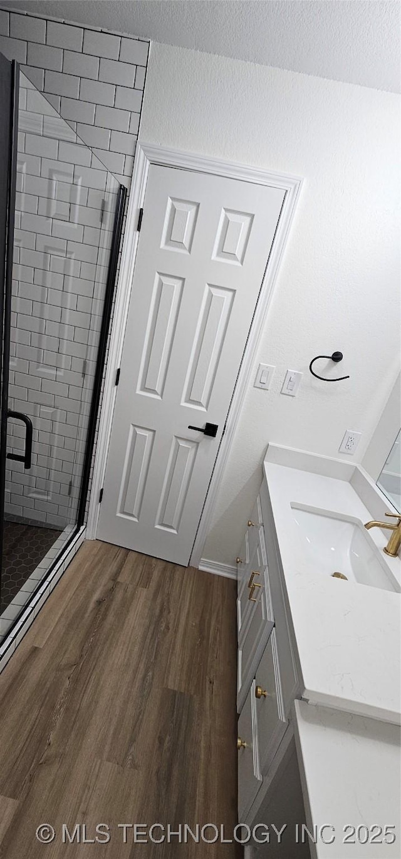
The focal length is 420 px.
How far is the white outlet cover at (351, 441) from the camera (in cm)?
219.3
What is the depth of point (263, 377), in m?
2.152
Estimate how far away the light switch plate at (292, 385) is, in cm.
214.3
